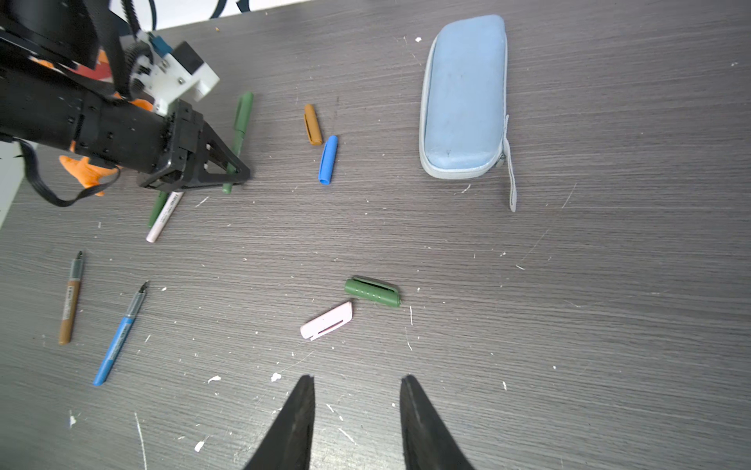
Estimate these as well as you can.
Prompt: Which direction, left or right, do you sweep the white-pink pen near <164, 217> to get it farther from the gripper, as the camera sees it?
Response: Left

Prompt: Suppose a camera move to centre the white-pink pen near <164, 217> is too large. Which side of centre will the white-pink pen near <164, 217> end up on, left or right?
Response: Right

